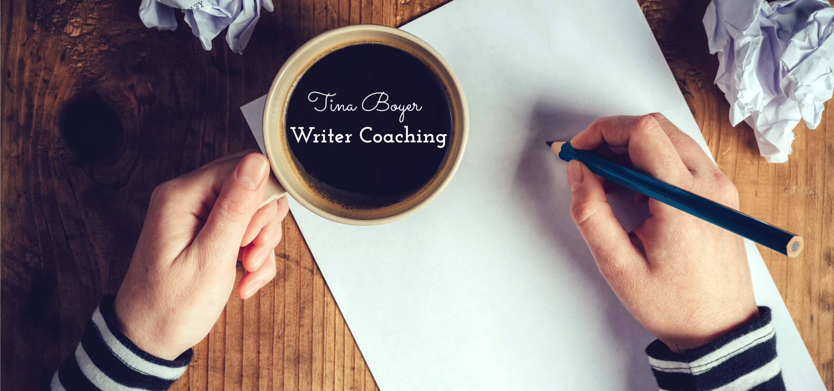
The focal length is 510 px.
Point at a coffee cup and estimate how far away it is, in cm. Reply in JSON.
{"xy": [366, 129], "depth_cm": 24.9}
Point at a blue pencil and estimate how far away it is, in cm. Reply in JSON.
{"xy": [685, 202], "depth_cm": 21.8}
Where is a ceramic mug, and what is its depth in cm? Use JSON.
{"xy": [279, 124], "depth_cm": 24.0}
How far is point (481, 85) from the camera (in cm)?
29.8
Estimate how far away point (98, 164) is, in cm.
29.5
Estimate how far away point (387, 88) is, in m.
0.247
